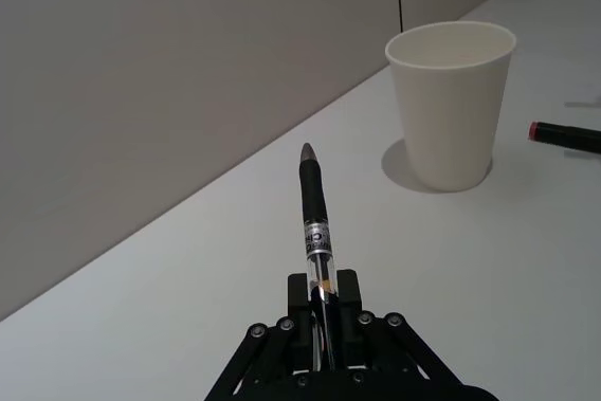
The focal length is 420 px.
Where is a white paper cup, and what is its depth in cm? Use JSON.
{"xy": [453, 102], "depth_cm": 27.0}
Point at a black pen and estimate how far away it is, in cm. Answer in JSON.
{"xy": [314, 216], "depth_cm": 17.8}
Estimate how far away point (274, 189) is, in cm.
35.3
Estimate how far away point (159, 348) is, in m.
0.239
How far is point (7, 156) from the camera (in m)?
0.273
